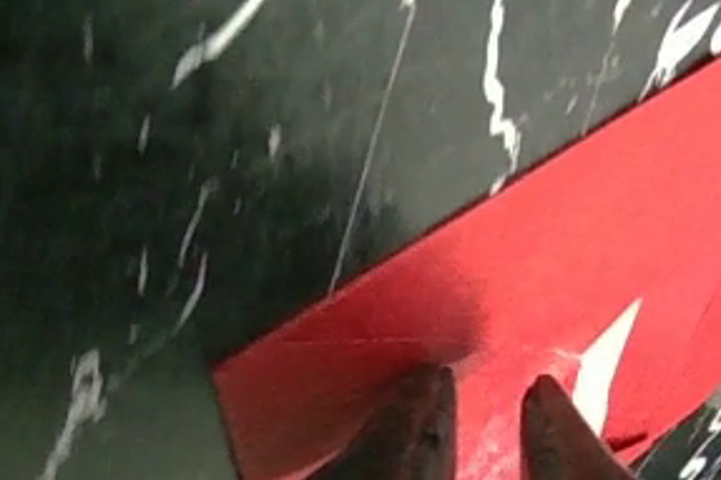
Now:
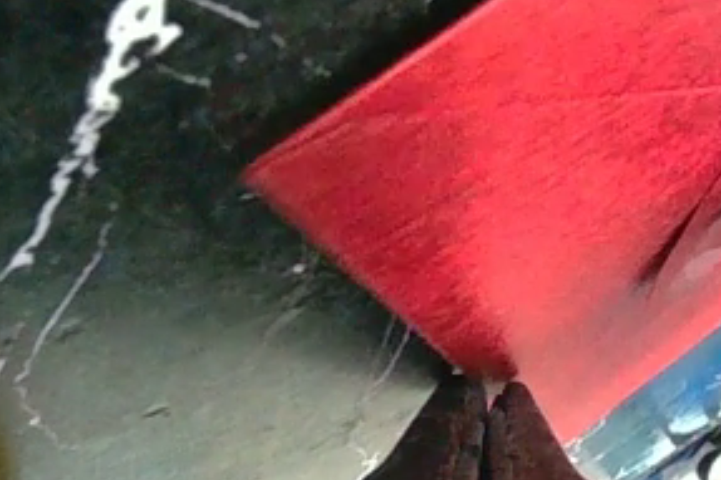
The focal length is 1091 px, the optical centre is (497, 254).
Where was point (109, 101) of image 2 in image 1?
[65, 449]
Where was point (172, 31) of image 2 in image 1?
[102, 408]
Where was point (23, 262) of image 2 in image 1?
out of view
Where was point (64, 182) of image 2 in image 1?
out of view
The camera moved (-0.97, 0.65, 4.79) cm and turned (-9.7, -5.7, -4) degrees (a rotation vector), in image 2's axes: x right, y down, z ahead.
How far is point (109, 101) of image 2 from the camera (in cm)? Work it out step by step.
Match in image 1: (65, 449)
Lens distortion: small
With the camera's turn undone = (65, 449) rotated by (9.7, 5.7, 4) degrees = (185, 234)
Parallax in y = 234 - 101 = 133 px
Pixels from centre = 234 - 254 = -20 px
Depth = (focal length * move down - pixels from centre * move ahead) / parallax = (1091 * 0.65 - (-20) * 4.79) / 133 = (709.15 - (-95.8)) / 133 = 804.95 / 133 = 6.1 cm
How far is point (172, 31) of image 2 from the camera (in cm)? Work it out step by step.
Match in image 1: (102, 408)
Lens distortion: small
With the camera's turn undone = (102, 408) rotated by (9.7, 5.7, 4) degrees = (220, 197)
Parallax in y = 197 - 31 = 166 px
Pixels from centre = 197 - 254 = -57 px
Depth = (focal length * move down - pixels from centre * move ahead) / parallax = (1091 * 0.65 - (-57) * 4.79) / 166 = (709.15 - (-273.03)) / 166 = 982.18 / 166 = 5.9 cm
